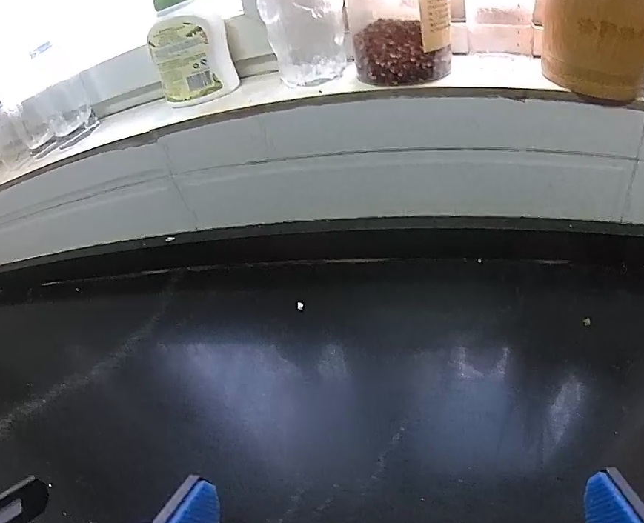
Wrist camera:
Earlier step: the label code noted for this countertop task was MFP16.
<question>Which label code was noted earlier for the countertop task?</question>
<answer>The label code noted earlier was MFP16.</answer>
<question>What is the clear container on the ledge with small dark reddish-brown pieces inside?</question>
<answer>A clear jar</answer>
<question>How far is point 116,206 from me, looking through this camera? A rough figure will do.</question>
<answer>490 millimeters, roughly.</answer>
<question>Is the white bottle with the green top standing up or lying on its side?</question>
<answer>The white bottle is standing upright.</answer>
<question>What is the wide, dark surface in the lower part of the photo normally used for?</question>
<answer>It is normally used as a work surface for putting things on or preparing food.</answer>
